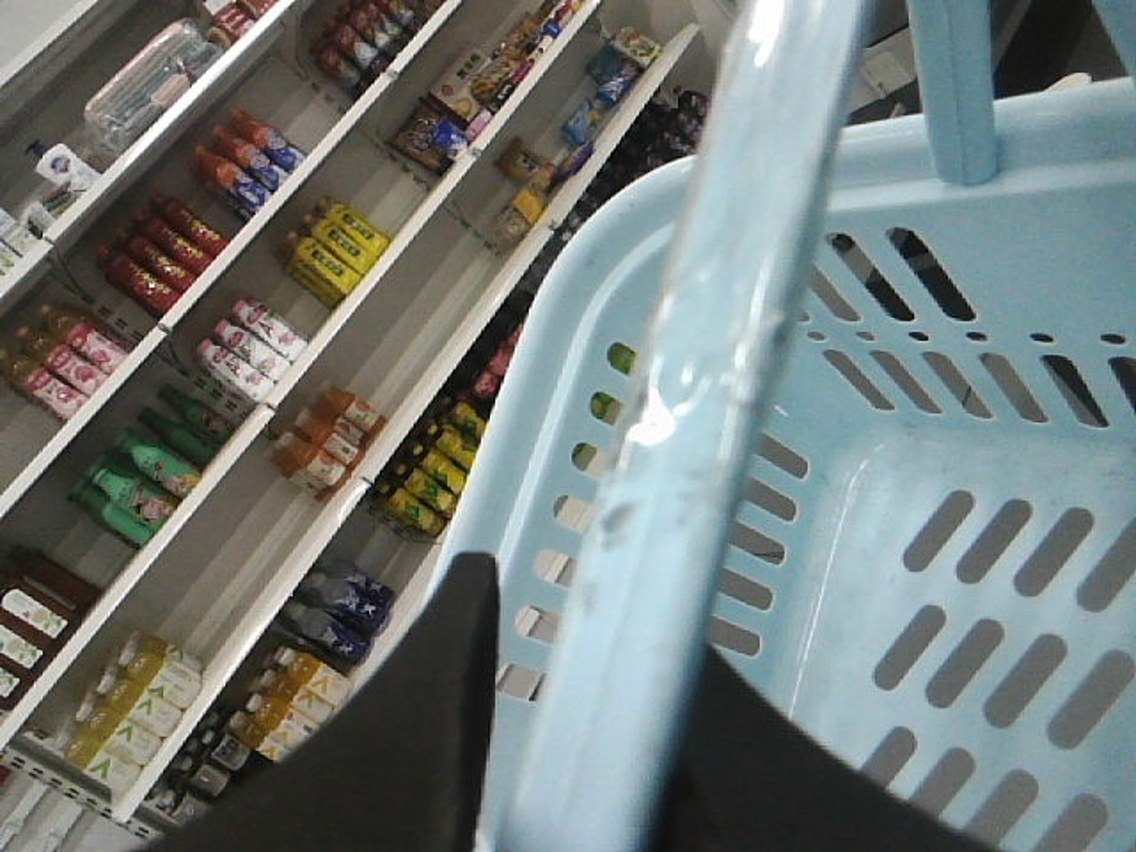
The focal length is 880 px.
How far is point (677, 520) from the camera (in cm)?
8.0
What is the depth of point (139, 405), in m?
2.148
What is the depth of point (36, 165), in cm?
200.8
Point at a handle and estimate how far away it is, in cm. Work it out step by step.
Pixel: (629, 648)
Opposite edges: (632, 411), (751, 445)
Apparent size = √((751 - 632)² + (445 - 411)²) = 124 px
Actual size ≈ 1.2 cm
Depth = focal length · actual size / apparent size = 880 · 1.2 / 124 = 8.5 cm
